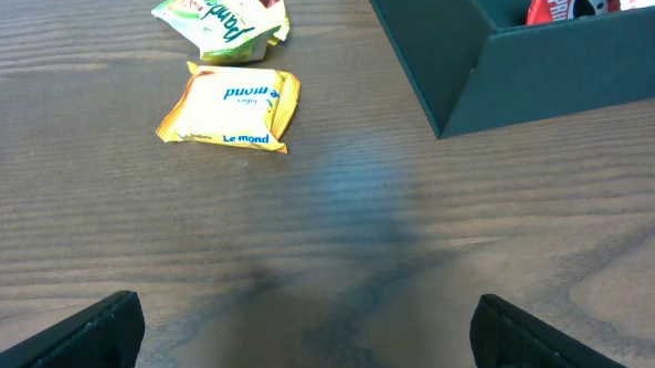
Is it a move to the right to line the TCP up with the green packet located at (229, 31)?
No
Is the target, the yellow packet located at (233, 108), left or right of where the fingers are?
left
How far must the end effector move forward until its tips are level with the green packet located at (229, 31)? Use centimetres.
18.6
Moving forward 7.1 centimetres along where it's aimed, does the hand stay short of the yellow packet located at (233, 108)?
Yes
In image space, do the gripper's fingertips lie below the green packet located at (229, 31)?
Yes
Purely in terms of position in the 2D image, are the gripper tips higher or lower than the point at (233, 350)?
Higher
